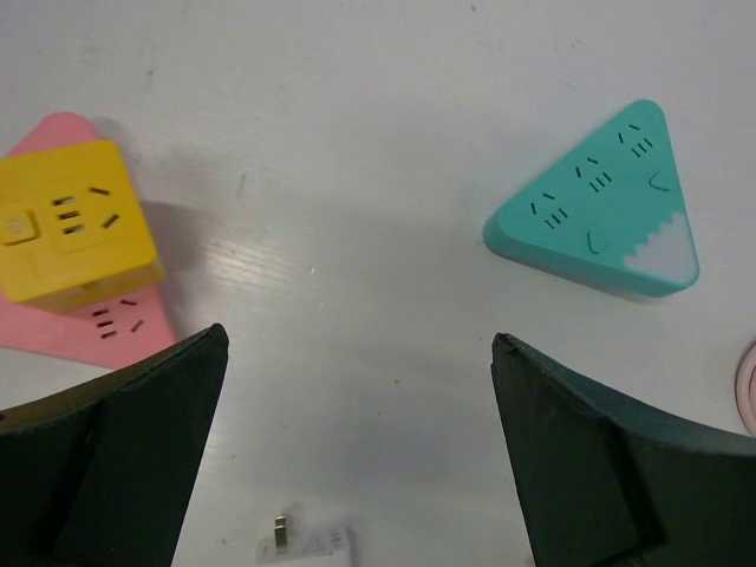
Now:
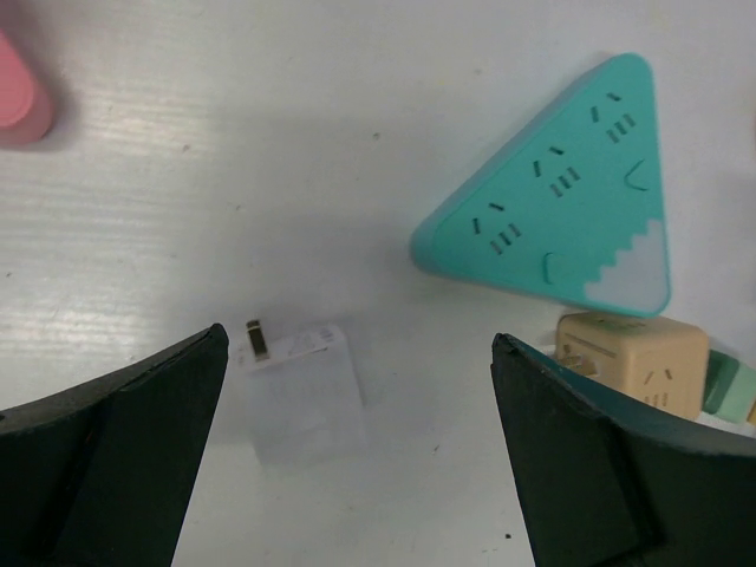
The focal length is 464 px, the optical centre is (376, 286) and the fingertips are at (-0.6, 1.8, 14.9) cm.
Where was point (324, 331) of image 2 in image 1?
[335, 533]
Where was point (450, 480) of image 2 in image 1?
out of view
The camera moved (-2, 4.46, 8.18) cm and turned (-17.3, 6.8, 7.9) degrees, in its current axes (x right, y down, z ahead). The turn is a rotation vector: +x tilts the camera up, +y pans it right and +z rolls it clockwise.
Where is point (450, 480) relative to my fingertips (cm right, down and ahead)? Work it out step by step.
In image 1: out of view, so can't triangulate
Estimated depth ≈ 28.0 cm
Right of the camera = (x − centre x) × depth ÷ focal length = (450 − 376) × 28.0 ÷ 464 = 4.5 cm
Down from the camera = (y − centre y) × depth ÷ focal length = (480 − 286) × 28.0 ÷ 464 = 11.7 cm
From the fingertips = (right, down, depth) − fingertips = (4.5, 11.7, 28.0) − (-0.6, 1.8, 14.9) = (5.1, 9.9, 13.1) cm
Between the fingers? no
